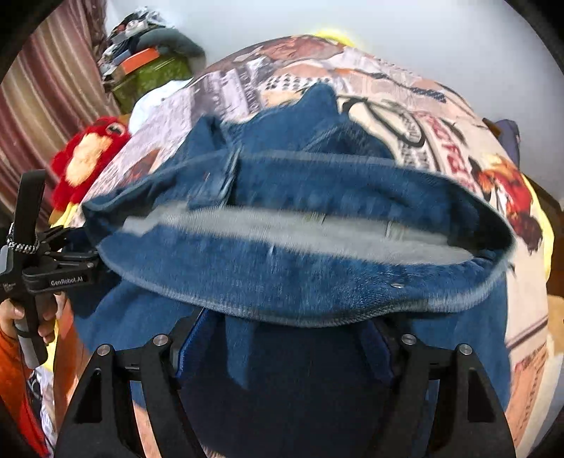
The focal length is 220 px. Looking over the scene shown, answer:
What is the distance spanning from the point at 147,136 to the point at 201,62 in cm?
134.8

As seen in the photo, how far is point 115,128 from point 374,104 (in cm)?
61.6

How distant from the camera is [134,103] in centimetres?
100.6

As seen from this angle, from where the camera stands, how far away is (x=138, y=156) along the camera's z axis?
0.329 m

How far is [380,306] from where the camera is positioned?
0.088 metres

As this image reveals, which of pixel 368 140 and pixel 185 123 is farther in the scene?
pixel 185 123

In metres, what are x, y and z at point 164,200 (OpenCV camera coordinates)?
(-0.111, -0.035, 0.178)

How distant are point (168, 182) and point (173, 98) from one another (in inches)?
14.81

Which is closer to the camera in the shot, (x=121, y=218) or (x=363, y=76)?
(x=121, y=218)

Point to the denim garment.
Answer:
(282,274)

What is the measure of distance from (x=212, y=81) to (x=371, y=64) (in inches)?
13.48

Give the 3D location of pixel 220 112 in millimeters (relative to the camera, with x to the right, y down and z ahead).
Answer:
(-119, -235, 345)

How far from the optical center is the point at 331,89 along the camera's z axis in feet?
0.553

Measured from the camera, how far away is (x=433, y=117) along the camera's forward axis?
0.681 ft

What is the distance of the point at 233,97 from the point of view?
1.152 ft

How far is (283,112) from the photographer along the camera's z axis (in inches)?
7.12

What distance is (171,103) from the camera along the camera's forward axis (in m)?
0.374

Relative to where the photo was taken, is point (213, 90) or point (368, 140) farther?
point (213, 90)
